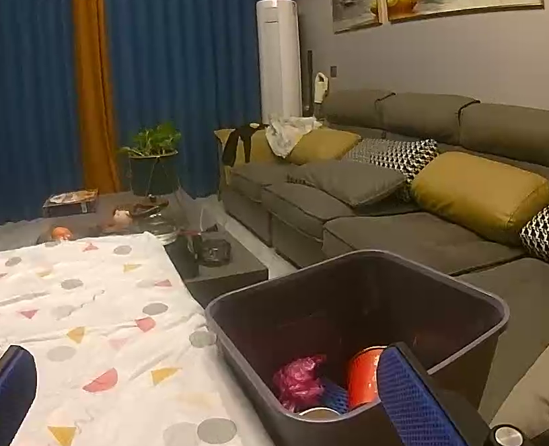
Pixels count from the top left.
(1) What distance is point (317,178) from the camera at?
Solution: About 209.1 centimetres.
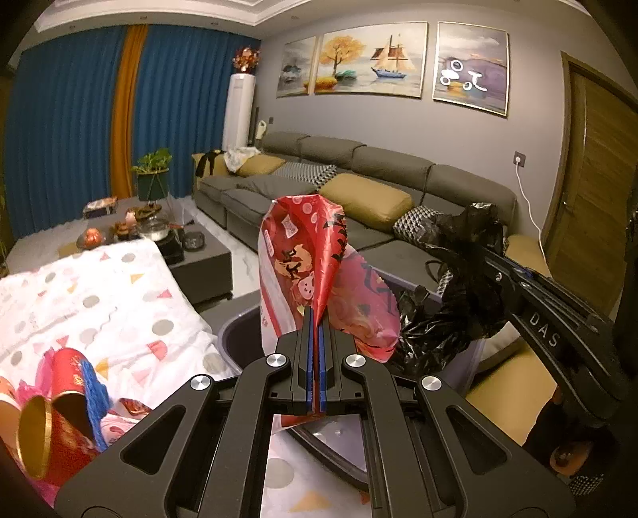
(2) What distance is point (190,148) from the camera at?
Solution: About 265.8 centimetres.
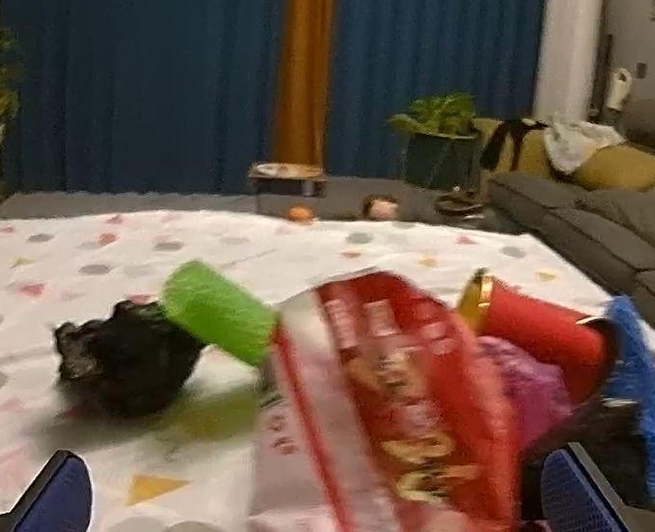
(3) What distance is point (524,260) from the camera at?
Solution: About 69.3 centimetres.
